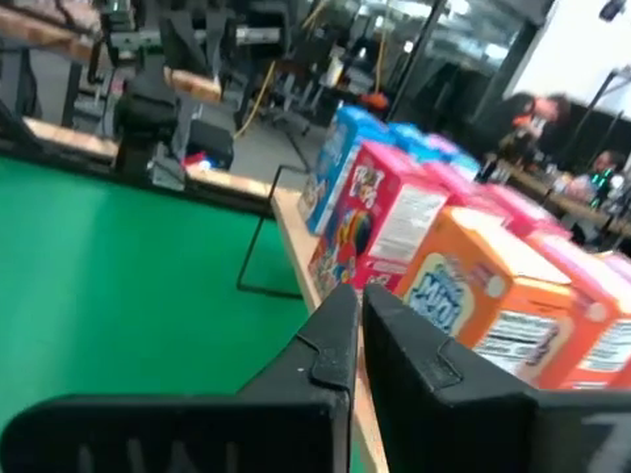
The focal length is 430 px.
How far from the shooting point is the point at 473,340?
21.1 cm

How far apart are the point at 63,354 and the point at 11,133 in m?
0.416

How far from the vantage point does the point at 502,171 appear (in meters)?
3.534

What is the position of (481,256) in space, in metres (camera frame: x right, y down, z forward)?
(0.085, 0.010, 0.215)

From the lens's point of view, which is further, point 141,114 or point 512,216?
point 141,114

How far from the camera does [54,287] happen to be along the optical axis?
1.494 feet

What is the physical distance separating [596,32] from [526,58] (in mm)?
646

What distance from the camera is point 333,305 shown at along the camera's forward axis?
3.55 inches

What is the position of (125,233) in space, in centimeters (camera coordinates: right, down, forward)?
(-25.9, -0.4, 59.1)

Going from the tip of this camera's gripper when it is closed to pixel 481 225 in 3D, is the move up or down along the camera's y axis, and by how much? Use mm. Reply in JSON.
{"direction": "up", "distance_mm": 24}

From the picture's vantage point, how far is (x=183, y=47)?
0.427 metres

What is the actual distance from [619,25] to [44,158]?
5.081 metres

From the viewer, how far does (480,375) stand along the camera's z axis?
62 millimetres

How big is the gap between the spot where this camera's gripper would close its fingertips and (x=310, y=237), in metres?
0.338

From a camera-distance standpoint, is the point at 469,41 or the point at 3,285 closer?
the point at 3,285

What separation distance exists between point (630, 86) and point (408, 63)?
6.656ft

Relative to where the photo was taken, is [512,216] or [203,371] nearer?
[512,216]

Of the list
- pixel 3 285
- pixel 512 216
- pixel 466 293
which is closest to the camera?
pixel 466 293

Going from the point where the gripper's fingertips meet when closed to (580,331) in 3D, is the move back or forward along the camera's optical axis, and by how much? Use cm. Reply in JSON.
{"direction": "forward", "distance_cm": 11.7}

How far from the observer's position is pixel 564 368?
23.0 cm

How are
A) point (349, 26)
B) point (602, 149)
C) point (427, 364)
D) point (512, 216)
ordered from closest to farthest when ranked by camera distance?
point (427, 364) → point (512, 216) → point (602, 149) → point (349, 26)

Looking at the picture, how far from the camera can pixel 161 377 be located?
1.330 ft

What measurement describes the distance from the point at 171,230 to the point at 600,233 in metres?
3.558

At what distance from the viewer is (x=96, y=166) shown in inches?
27.01

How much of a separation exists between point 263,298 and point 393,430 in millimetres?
510

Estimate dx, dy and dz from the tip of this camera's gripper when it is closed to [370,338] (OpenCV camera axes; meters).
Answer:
(-0.002, 0.004, -0.017)

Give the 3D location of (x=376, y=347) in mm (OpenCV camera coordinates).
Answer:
(12, 22, 86)
